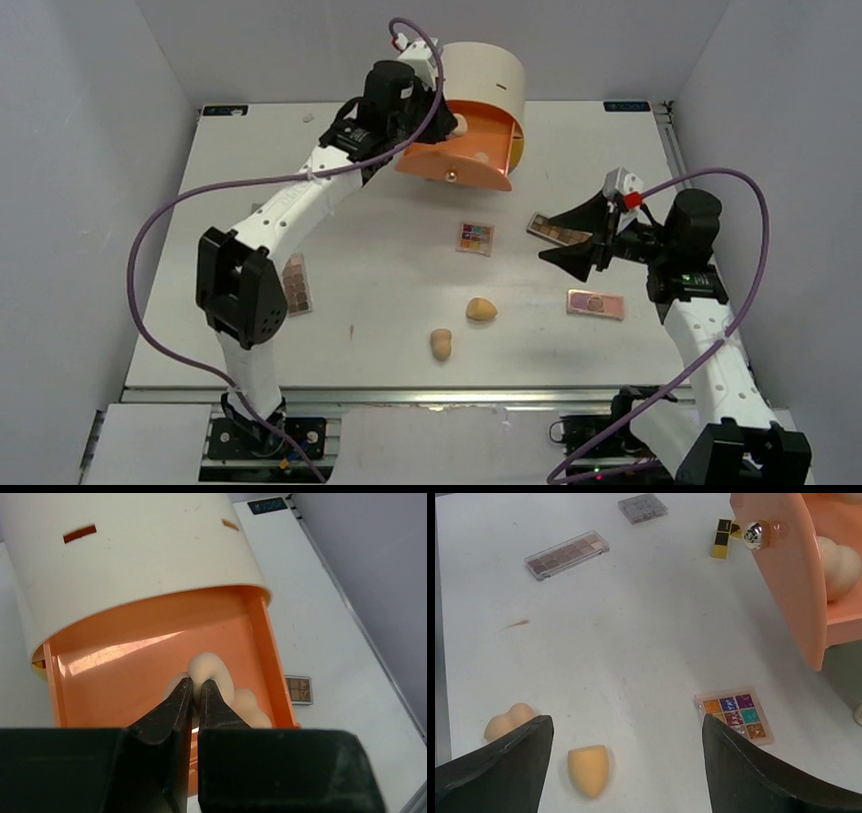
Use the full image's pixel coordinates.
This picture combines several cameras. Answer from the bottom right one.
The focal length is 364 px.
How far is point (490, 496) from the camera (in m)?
0.700
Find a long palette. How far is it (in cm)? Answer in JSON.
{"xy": [566, 555], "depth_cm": 58.4}
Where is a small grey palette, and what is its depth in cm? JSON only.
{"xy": [642, 506], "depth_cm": 65.6}
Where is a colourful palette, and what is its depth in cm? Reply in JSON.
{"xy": [736, 714], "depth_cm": 40.7}
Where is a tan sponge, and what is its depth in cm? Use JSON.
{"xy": [508, 721], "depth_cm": 37.9}
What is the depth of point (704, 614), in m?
0.502
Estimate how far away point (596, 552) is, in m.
0.587
